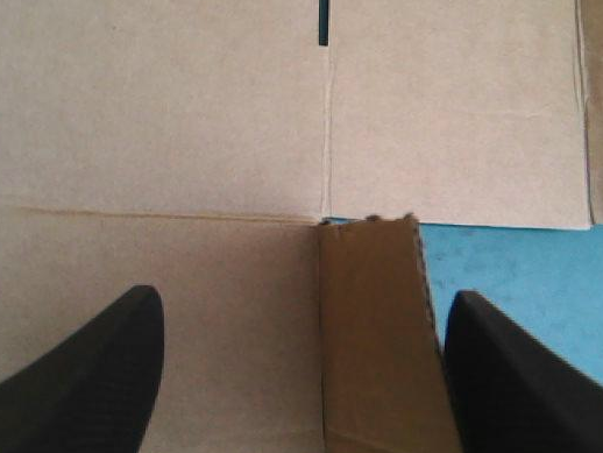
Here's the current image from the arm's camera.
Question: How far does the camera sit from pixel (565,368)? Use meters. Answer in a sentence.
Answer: The camera is 0.091 m from pixel (565,368).

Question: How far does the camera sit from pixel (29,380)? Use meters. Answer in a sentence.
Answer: The camera is 0.084 m from pixel (29,380).

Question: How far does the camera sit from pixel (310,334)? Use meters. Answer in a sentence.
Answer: The camera is 0.199 m from pixel (310,334).

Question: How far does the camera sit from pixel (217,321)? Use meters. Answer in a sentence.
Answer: The camera is 0.190 m from pixel (217,321).

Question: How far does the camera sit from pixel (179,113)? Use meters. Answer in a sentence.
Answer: The camera is 0.191 m from pixel (179,113).

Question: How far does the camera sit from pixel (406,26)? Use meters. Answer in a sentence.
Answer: The camera is 0.221 m from pixel (406,26).

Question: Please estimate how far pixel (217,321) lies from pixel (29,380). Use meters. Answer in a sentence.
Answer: I get 0.107 m.

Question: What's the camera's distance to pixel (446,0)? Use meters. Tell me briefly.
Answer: Depth: 0.228 m.

